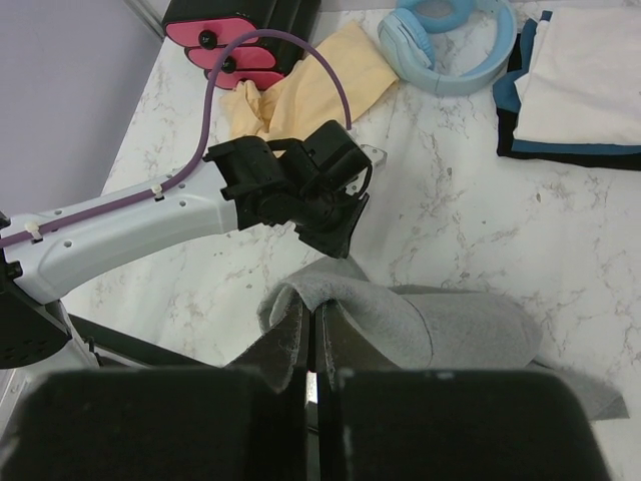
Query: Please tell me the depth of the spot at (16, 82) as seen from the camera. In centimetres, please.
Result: 70.2
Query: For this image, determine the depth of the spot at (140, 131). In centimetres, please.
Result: 85.0
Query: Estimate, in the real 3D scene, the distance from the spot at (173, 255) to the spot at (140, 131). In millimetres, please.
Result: 316
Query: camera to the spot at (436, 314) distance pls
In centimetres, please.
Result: 45.7
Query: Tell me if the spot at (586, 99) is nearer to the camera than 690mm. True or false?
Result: True
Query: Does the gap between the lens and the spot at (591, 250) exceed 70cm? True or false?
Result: False
